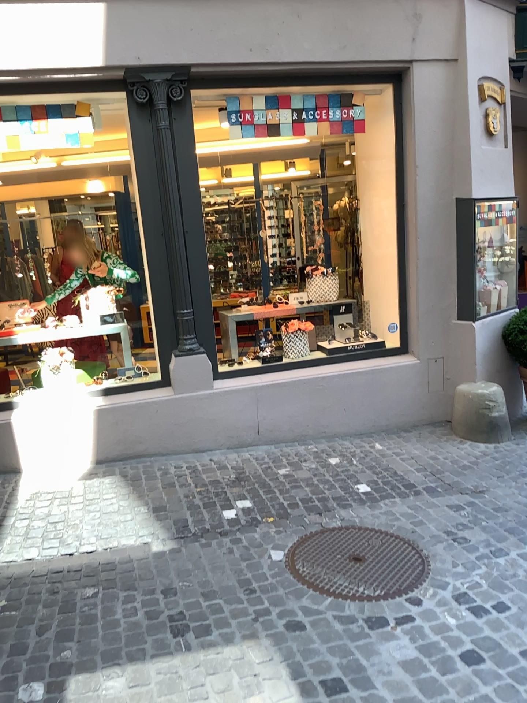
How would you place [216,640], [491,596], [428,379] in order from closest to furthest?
[216,640] → [491,596] → [428,379]

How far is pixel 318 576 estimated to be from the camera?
2.86 metres

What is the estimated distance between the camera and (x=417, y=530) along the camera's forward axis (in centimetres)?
332

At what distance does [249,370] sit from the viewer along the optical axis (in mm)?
4742

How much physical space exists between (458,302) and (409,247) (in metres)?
0.61

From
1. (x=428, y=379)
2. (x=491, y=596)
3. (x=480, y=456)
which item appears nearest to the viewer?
(x=491, y=596)

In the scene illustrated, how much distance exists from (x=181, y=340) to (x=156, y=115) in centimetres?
164

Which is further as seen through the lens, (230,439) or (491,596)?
(230,439)

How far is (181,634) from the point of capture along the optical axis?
96.3 inches

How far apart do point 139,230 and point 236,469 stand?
1.88m

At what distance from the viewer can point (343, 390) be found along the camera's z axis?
4773 millimetres

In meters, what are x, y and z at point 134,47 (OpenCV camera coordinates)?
(-0.86, -2.01, 3.90)

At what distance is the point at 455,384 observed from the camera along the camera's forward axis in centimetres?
495

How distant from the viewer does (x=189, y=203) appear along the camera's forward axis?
4.34m

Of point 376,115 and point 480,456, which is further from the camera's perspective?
point 376,115

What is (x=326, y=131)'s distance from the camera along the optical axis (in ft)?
15.1

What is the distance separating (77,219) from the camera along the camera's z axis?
4.68 m

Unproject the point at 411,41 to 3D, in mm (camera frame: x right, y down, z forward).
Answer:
(1092, -2286, 4355)

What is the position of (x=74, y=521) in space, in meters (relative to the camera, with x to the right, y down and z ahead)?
(-1.15, 1.04, 3.53)

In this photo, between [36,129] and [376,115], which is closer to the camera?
[36,129]

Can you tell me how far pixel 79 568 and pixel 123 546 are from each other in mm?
277

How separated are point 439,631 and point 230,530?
4.39 ft

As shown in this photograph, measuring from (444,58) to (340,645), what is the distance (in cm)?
411
